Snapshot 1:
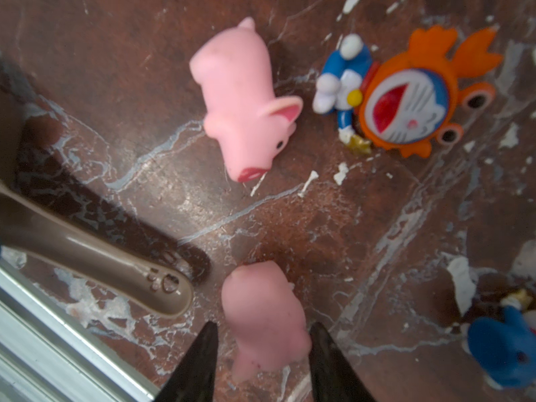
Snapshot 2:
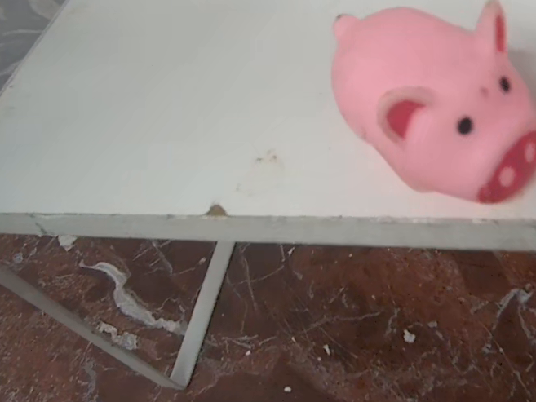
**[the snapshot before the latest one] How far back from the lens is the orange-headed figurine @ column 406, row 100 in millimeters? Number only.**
70

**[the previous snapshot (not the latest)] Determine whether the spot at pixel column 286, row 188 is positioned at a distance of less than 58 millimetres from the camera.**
No.

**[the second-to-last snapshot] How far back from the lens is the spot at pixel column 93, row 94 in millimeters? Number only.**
99

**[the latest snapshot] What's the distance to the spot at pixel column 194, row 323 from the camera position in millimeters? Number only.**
332

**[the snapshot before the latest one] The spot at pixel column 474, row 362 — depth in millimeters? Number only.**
113

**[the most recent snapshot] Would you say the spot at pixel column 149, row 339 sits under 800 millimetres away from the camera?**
Yes.

